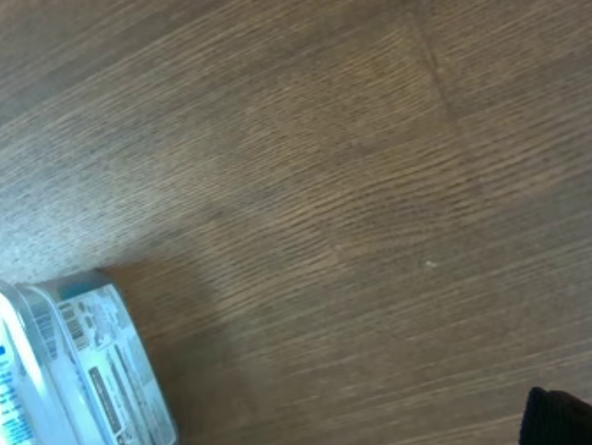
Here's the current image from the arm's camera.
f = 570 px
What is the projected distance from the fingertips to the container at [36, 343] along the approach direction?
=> 0.118 m
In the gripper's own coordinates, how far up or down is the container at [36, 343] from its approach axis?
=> 0.080 m down
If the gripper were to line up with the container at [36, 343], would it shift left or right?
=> Left
